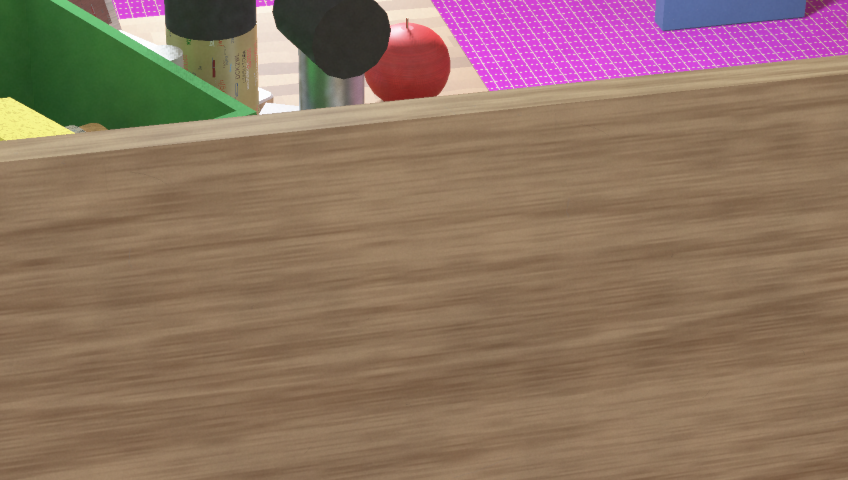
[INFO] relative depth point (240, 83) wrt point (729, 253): 0.71 metres
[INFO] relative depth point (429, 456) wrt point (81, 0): -0.98 metres
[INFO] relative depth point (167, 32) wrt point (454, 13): -2.04 metres
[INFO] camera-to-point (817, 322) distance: 1.07 metres
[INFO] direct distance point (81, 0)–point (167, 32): 0.32 metres
